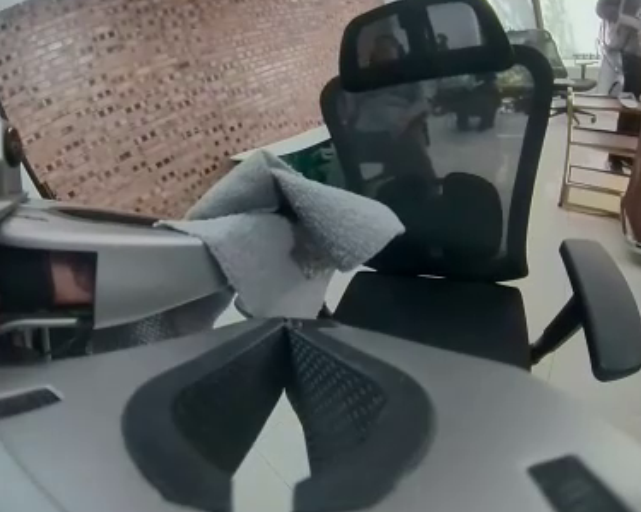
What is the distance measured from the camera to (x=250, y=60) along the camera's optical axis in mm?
1708

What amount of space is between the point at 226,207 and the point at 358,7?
3.932m

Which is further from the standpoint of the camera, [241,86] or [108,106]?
[241,86]

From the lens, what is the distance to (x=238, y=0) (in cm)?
140.6

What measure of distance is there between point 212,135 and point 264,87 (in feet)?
2.232

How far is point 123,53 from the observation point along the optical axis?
1049mm

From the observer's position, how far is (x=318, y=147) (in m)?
1.940

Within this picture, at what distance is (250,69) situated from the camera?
173.7 centimetres

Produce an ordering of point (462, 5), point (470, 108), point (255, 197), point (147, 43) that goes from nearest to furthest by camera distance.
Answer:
point (255, 197), point (462, 5), point (470, 108), point (147, 43)

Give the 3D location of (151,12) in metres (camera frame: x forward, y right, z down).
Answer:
(1.031, -1.173, -1.654)

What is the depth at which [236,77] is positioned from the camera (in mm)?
1684

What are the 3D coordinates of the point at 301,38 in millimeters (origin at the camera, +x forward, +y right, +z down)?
(1983, -133, -2166)

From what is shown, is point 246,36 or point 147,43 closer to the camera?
point 147,43

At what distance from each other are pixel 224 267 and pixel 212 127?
203.4 centimetres

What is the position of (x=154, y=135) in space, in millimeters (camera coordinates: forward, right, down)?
(1422, -1157, -798)

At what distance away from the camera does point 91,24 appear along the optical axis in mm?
811

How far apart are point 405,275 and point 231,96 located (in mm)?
1909

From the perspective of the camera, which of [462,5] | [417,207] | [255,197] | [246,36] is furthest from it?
[246,36]

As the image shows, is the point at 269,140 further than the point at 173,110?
Yes

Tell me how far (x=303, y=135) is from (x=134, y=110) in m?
1.508

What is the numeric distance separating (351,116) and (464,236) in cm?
37.1

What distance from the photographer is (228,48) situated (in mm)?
1535

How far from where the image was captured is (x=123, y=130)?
126.4 centimetres
